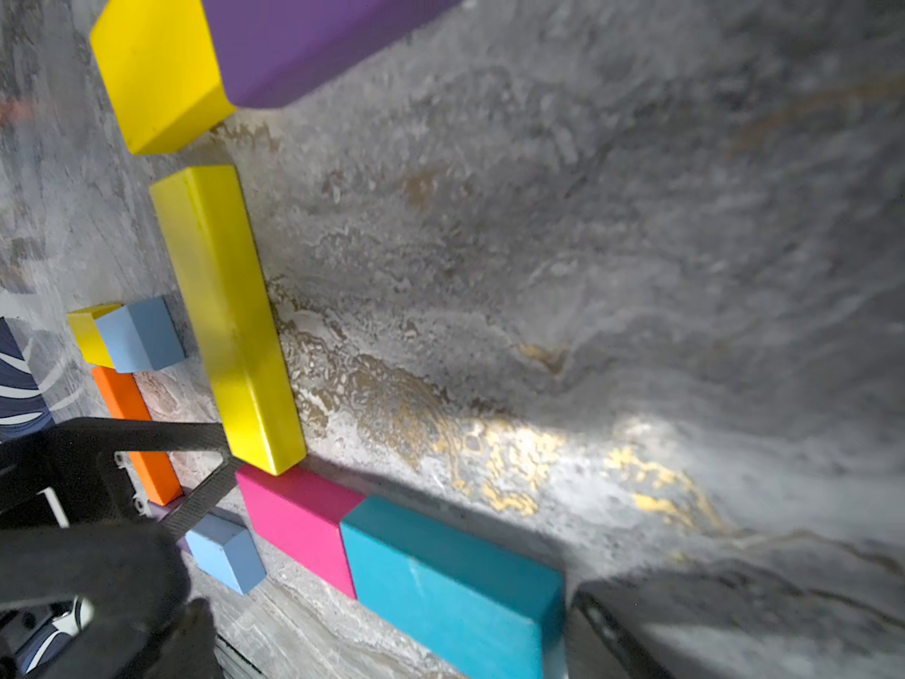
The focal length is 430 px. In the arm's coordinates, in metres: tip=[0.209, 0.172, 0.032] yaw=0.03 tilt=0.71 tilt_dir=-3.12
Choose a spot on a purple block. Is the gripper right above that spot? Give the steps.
Purple block: at (286, 43)
Where the gripper would land: (433, 581)
Gap right in the image ≈ -0.034 m
Gap up in the image ≈ 0.103 m
Image right, in the arm's axes = (cos(yaw), sin(yaw)) = (cos(0.03), sin(0.03)) = (1.000, 0.030)
Image up, in the arm's axes = (-sin(yaw), cos(yaw)) = (-0.030, 1.000)
Move = gap right × image right + gap up × image up = -0.034 × (1.000, 0.030) + 0.103 × (-0.030, 1.000) = (-0.037, 0.102) m
New position = tip + move = (0.209, 0.172) + (-0.037, 0.102) = (0.172, 0.274) m
Length of the move = √((-0.037)² + 0.102²) = 0.109 m
Lined up (within 0.02 m)? 0.109 ≥ 0.02, so no
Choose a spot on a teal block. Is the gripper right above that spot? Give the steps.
Teal block: at (474, 600)
Where the gripper would land: (433, 581)
Gap right in the image ≈ 0.011 m
Gap up in the image ≈ 0.003 m
Image right, in the arm's axes = (cos(yaw), sin(yaw)) = (cos(0.03), sin(0.03)) = (1.000, 0.030)
Image up, in the arm's axes = (-sin(yaw), cos(yaw)) = (-0.030, 1.000)
Move = gap right × image right + gap up × image up = 0.011 × (1.000, 0.030) + 0.003 × (-0.030, 1.000) = (0.011, 0.003) m
New position = tip + move = (0.209, 0.172) + (0.011, 0.003) = (0.220, 0.175) m
Length of the move = √(0.011² + 0.003²) = 0.011 m
Lined up (within 0.02 m)? 0.011 < 0.02, so yes
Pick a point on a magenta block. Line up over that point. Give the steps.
Magenta block: at (299, 506)
Where the gripper would land: (433, 581)
Gap right in the image ≈ -0.051 m
Gap up in the image ≈ -0.008 m (measured parallel to the ground, though from here the point appears above the landing spot)
Image right, in the arm's axes = (cos(yaw), sin(yaw)) = (cos(0.03), sin(0.03)) = (1.000, 0.030)
Image up, in the arm's axes = (-sin(yaw), cos(yaw)) = (-0.030, 1.000)
Move = gap right × image right + gap up × image up = -0.051 × (1.000, 0.030) + (-0.008) × (-0.030, 1.000) = (-0.051, -0.010) m
New position = tip + move = (0.209, 0.172) + (-0.051, -0.010) = (0.158, 0.162) m
Length of the move = √((-0.051)² + (-0.010)²) = 0.052 m
Lined up before moving (within 0.02 m)? 0.052 ≥ 0.02, so no
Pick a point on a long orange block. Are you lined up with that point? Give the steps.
Long orange block: at (119, 389)
Where the gripper would land: (433, 581)
Gap right in the image ≈ -0.234 m
Gap up in the image ≈ -0.034 m (measured parallel to the ground, though from here the point appears above the landing spot)
Image right, in the arm's axes = (cos(yaw), sin(yaw)) = (cos(0.03), sin(0.03)) = (1.000, 0.030)
Image up, in the arm's axes = (-sin(yaw), cos(yaw)) = (-0.030, 1.000)
Move = gap right × image right + gap up × image up = -0.234 × (1.000, 0.030) + (-0.034) × (-0.030, 1.000) = (-0.233, -0.041) m
New position = tip + move = (0.209, 0.172) + (-0.233, -0.041) = (-0.024, 0.131) m
Length of the move = √((-0.233)² + (-0.041)²) = 0.237 m
Lined up (within 0.02 m)? 0.237 ≥ 0.02, so no
